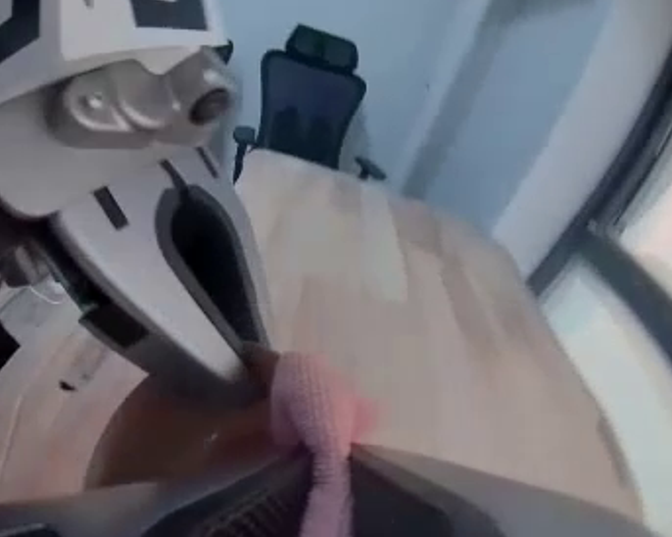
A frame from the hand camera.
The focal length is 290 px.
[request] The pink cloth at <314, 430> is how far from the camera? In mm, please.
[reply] Maybe 96 mm.
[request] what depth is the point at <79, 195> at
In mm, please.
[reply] Depth: 63 mm.
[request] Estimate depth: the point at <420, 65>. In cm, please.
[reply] About 147.2 cm.
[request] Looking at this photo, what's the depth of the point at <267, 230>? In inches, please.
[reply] Somewhere near 17.4 in.
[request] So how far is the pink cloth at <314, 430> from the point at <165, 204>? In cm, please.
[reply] roughly 9.6 cm
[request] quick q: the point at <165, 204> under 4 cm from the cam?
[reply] no
